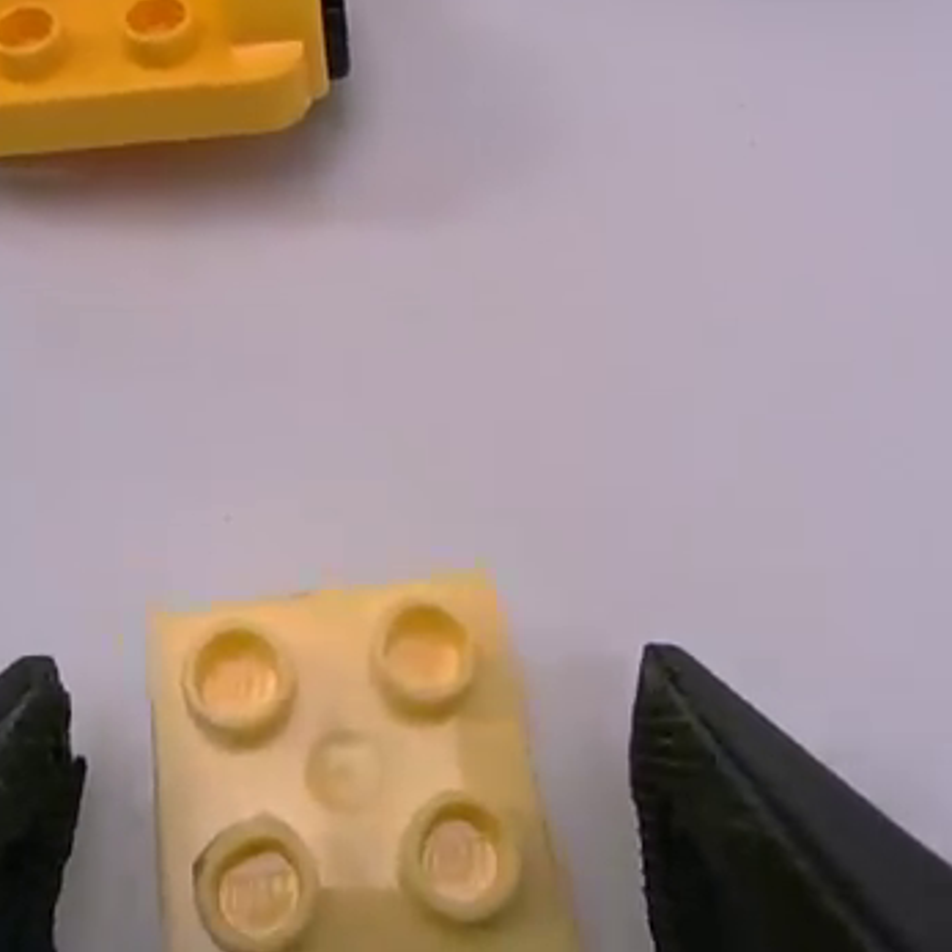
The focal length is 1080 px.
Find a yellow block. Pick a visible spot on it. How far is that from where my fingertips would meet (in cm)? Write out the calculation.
Where the fingertips would meet: pixel (354, 711), depth ≈ 9.5 cm
Yellow block: pixel (347, 791), depth ≈ 8.8 cm
Forward = object depth − fingertip depth = 8.8 − 9.5 = -0.7 cm
Right of the fingertips ≈ -0.1 cm
Down from the fingertips ≈ 0.4 cm
Distance = √(forward² + right² + down²) = √((-0.7)² + (-0.1)² + 0.4²) = 0.8 cm
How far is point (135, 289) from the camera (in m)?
0.141
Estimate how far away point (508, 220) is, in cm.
14.9
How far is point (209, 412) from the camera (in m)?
0.132
